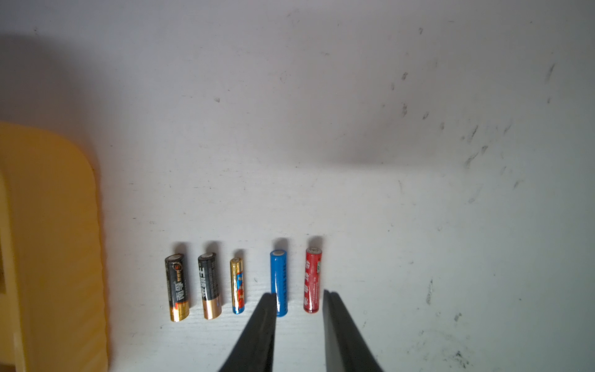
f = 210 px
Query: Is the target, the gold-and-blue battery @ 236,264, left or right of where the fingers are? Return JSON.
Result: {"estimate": "left"}
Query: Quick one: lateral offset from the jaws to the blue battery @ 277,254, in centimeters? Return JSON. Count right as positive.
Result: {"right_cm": -1.6}
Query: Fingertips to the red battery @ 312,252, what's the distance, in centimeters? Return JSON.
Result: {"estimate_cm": 7.2}
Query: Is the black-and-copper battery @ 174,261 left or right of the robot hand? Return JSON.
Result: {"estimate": "left"}
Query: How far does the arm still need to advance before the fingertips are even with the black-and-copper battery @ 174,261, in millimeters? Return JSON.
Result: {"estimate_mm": 59}
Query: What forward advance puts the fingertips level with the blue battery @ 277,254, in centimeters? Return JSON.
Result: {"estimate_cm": 6.2}
